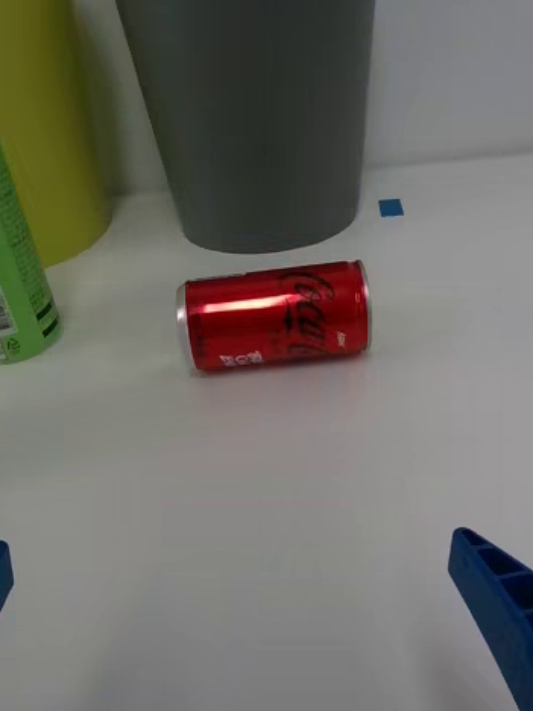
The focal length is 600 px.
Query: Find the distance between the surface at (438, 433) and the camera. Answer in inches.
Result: 12 inches
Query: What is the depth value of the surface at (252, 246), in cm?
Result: 48 centimeters
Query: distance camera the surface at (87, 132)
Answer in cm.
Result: 51 centimeters
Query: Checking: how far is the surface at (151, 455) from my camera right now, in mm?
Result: 301 millimeters
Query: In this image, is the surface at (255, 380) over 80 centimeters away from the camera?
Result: No
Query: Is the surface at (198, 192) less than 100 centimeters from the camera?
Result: Yes
